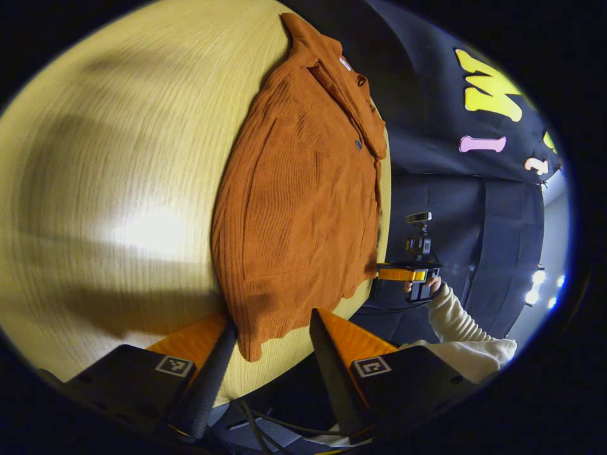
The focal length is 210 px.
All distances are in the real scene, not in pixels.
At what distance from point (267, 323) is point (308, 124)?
8.93 inches

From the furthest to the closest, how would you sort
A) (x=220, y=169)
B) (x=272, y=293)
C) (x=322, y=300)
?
(x=322, y=300), (x=272, y=293), (x=220, y=169)

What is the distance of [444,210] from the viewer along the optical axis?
943mm

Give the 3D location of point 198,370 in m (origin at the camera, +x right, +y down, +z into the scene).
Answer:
(-0.045, 0.076, 0.061)

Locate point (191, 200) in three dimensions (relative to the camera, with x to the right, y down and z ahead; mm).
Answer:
(-69, -20, 110)

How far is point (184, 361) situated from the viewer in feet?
0.199

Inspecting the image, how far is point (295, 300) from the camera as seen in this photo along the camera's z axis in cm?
19.6

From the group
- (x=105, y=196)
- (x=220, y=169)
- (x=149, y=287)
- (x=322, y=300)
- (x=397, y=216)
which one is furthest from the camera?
(x=397, y=216)

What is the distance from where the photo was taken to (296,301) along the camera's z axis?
0.647ft

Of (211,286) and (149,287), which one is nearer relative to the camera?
(149,287)

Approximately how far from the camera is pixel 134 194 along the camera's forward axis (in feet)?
0.260

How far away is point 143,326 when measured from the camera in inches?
3.26

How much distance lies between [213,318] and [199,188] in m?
0.105

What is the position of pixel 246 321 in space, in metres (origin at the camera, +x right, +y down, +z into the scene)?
(-0.041, 0.081, 0.133)

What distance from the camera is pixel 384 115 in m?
0.603

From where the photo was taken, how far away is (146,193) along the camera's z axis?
0.280 ft

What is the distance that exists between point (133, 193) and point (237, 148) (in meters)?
0.079

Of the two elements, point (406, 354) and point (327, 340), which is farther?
point (327, 340)

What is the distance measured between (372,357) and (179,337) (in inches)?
4.27

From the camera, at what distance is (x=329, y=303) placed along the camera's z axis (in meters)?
0.280

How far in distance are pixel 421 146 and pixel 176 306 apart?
1055 millimetres

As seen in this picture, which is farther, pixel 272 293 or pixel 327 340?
pixel 272 293
